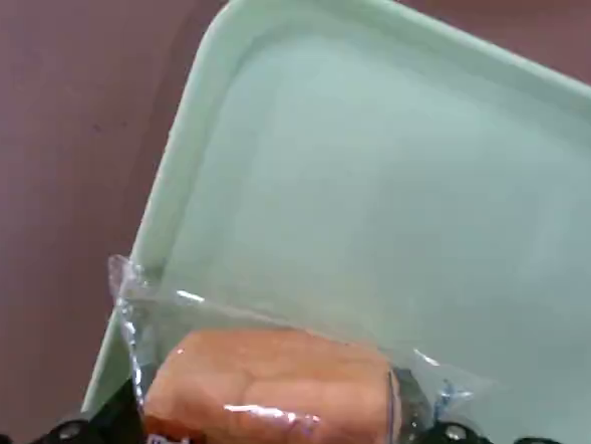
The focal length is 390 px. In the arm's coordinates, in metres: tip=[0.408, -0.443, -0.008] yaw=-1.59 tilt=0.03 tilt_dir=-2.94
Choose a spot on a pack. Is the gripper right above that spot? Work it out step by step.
Pack: pixel (267, 402)
Going straight down, the gripper lands at: (278, 373)
Error right in the image: about 0.001 m
Error up in the image: about 0.017 m (measured in the arm's xy plane; from this camera angle, the point appears below the landing spot)
Image right, in the arm's axes = (cos(yaw), sin(yaw)) = (cos(-1.59), sin(-1.59)) = (-0.019, -1.000)
Image up, in the arm's axes = (-sin(yaw), cos(yaw)) = (1.000, -0.019)
Move = error right * image right + error up * image up = 0.001 * (-0.019, -1.000) + 0.017 * (1.000, -0.019) = (0.017, -0.001) m
Goal = tip + move = (0.408, -0.443) + (0.017, -0.001) = (0.425, -0.444) m
Length of the move = sqrt(0.017^2 + (-0.001)^2) = 0.017 m
Lined up (within 0.02 m)? 0.017 < 0.02, so yes
